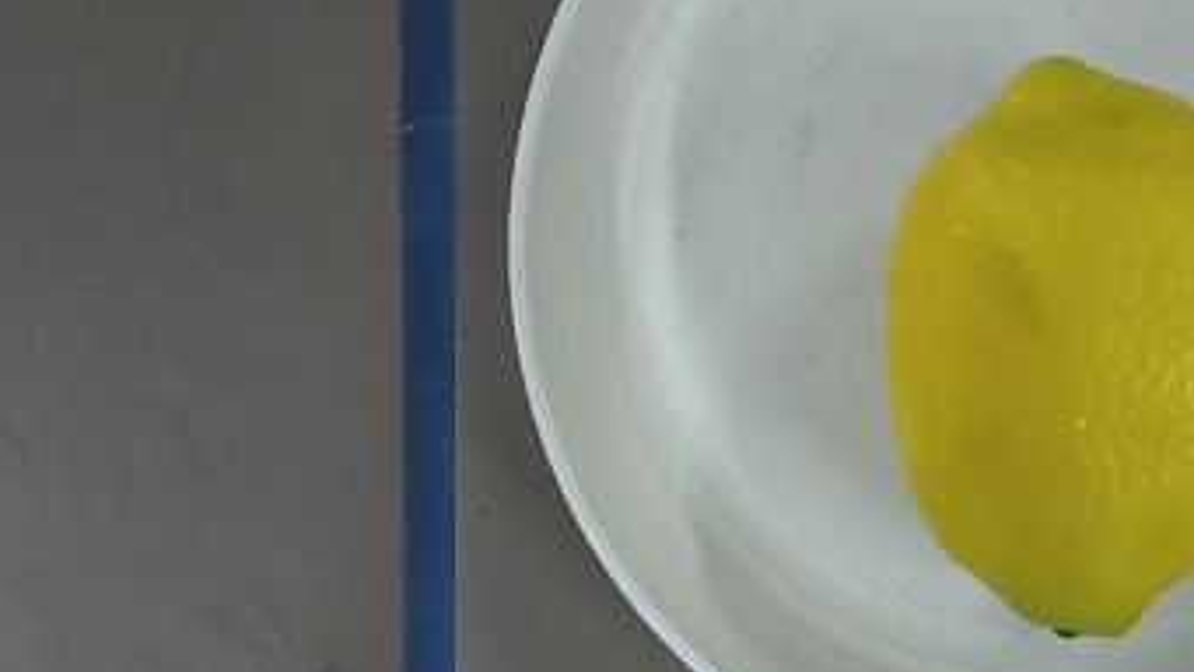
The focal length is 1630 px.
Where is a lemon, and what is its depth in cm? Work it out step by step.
Position in the image: (1087, 267)
Opposite edges: (1088, 68), (1088, 631)
Size in the image = 631 - 68 = 563 px
Physical size: about 8.9 cm
Distance = focal length * physical size / size in the image = 1630 * 8.9 / 563 = 25.8 cm
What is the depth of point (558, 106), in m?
0.276
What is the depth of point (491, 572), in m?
0.310
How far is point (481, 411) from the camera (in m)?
0.307
